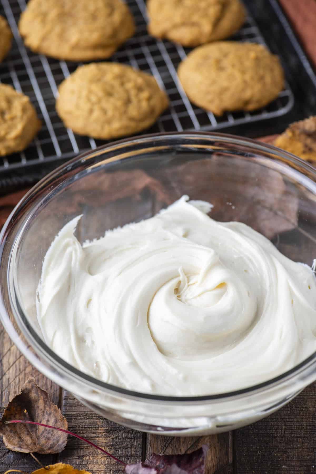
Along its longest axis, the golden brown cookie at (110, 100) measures 7.0 centimeters.
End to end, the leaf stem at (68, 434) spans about 5.7 centimeters.
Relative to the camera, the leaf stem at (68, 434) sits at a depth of 36.4 centimeters.
